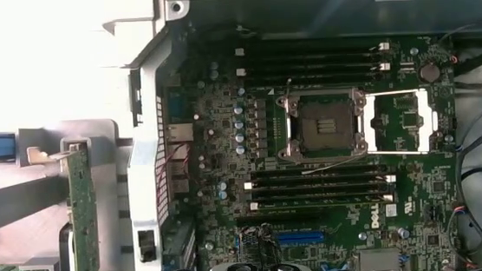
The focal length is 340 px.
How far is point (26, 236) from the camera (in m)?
0.368
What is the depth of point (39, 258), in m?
0.366
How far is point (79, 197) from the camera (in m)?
0.307
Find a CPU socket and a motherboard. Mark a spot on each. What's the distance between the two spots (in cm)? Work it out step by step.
CPU socket: at (324, 122), depth ≈ 35.9 cm
Motherboard: at (310, 149), depth ≈ 35.9 cm
Difference across the image ≈ 3.3 cm
Depth difference = 35.9 - 35.9 = 0.0 cm
Distance = √(difference across the image² + depth difference²) = √(3.3² + 0.0²) = 3.3 cm
